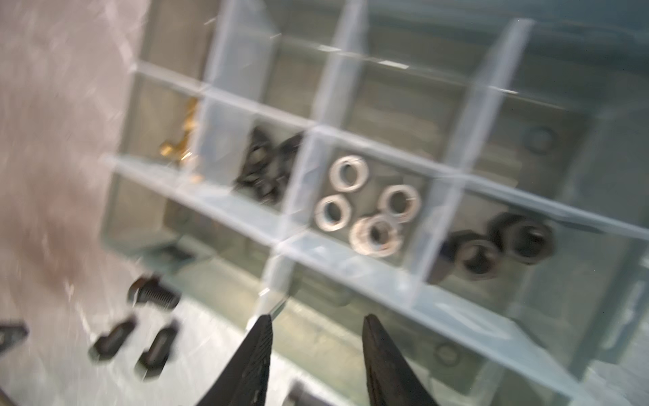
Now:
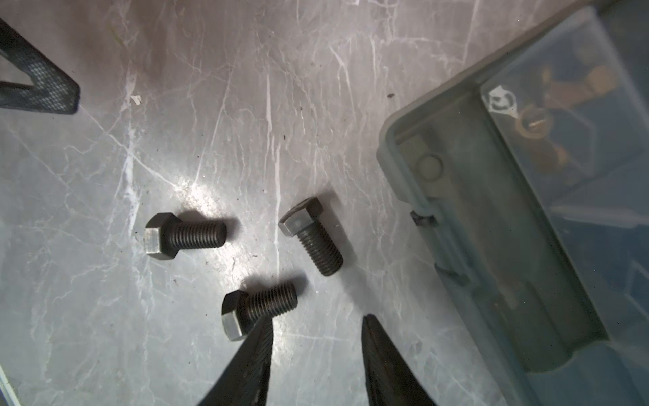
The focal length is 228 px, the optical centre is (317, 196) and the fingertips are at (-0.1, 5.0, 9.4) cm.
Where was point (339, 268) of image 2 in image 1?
[179, 299]
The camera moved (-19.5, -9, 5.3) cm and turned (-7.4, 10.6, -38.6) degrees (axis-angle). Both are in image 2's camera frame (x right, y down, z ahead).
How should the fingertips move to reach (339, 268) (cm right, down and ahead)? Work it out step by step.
In image 1: (179, 299)
Lens distortion: small
Without the rotation = (179, 299) rotated by (7.4, -10.6, 38.6) degrees = (88, 145)
Parallax in x = 88 - 339 = -251 px
Pixels from centre = 88 - 317 = -229 px
Depth = (focal length * move right - pixels from centre * move ahead) / parallax = (228 * (-19.5) - (-229) * 5.3) / (-251) = (-4446 - (-1213.7)) / (-251) = -3232.3 / (-251) = 12.9 cm
Right of the camera ≈ 1.3 cm
Down from the camera ≈ 3.8 cm
From the fingertips = (right, down, depth) - fingertips = (1.3, 3.8, 12.9) - (-0.1, 5.0, 9.4) = (1.4, -1.2, 3.5) cm
Would closing now pinch that exact spot? no
